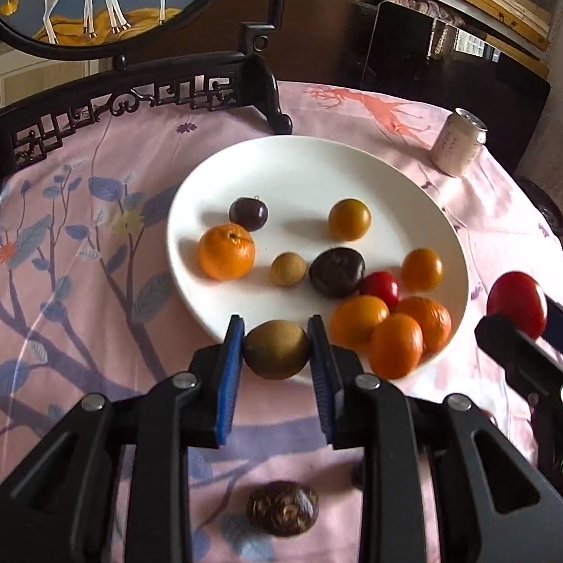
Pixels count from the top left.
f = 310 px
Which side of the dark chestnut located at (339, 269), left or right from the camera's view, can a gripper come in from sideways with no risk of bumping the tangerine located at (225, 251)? right
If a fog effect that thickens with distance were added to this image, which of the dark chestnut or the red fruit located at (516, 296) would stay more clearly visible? the red fruit
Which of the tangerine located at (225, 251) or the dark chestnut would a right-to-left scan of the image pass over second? the tangerine
